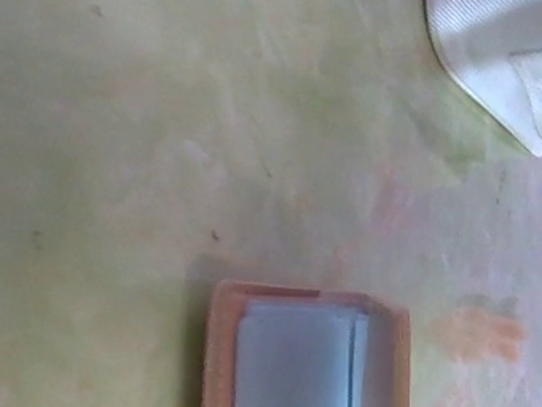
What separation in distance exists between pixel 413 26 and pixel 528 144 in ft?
0.536

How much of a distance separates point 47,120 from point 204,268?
5.5 centimetres

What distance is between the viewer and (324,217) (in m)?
0.203

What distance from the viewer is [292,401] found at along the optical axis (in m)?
0.158

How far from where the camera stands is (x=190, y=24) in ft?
0.490

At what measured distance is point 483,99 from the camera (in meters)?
0.329

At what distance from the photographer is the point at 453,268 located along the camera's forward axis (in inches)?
12.26

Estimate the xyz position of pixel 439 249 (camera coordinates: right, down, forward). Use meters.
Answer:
(0.075, 0.021, 0.295)

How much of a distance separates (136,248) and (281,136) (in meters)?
0.066

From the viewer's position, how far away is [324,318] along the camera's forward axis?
0.165 metres

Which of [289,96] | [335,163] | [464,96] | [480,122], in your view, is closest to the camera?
[289,96]

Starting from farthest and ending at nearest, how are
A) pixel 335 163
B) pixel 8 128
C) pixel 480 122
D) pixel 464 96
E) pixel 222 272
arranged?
1. pixel 480 122
2. pixel 464 96
3. pixel 335 163
4. pixel 222 272
5. pixel 8 128

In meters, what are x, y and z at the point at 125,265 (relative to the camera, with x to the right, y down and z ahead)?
(-0.031, 0.013, 0.128)

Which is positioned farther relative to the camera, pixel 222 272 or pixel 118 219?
pixel 222 272

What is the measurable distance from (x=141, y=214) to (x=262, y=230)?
48 millimetres

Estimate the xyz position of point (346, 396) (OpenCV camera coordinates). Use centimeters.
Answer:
(2.0, 5.1, 16.6)

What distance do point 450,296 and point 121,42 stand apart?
0.224 meters

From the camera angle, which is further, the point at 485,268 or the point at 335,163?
the point at 485,268

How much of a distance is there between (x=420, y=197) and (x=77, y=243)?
0.186 metres

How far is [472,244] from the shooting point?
0.337 metres

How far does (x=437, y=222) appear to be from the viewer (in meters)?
0.293

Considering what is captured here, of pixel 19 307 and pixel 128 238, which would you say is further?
pixel 128 238

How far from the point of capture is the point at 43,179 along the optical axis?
0.364 feet
